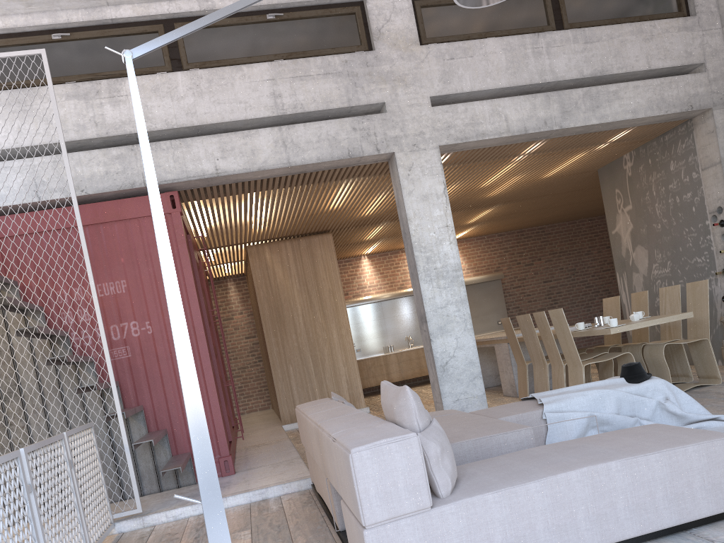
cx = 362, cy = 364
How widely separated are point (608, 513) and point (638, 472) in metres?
0.25

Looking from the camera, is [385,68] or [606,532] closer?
[606,532]

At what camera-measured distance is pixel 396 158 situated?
693cm

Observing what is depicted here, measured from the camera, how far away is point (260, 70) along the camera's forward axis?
21.8 feet

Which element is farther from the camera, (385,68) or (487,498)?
(385,68)

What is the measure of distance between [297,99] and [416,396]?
4.81 meters

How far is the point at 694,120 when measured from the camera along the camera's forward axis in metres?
7.99

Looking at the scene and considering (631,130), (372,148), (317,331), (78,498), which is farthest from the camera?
(317,331)

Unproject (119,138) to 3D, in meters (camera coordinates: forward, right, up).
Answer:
(6.48, -2.54, 2.37)

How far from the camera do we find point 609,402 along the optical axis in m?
5.04

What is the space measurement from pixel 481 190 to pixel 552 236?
6570 millimetres

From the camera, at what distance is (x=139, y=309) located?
654 cm

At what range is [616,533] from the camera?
9.82 ft

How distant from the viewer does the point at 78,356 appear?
5768 millimetres

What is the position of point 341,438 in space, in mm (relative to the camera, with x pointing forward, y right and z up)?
(3133, -102, -369)

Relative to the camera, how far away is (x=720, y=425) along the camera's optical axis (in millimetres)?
4963

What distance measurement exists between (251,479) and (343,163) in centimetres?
362

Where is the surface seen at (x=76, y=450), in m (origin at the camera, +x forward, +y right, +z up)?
(4.78, -2.20, -0.66)

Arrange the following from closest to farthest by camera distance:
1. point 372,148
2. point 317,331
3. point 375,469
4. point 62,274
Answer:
point 375,469 → point 62,274 → point 372,148 → point 317,331

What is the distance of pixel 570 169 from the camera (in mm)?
9675

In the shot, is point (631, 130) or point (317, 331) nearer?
point (631, 130)

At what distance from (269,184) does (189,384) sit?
4.98 meters

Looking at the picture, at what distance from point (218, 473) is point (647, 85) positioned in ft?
22.4
